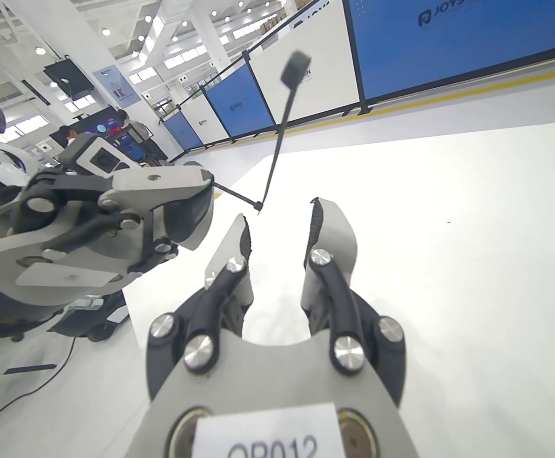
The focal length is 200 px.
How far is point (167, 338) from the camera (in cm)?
6.4
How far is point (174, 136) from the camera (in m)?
4.102
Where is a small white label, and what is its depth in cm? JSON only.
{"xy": [307, 431], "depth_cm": 4.4}
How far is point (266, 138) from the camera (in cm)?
272.1
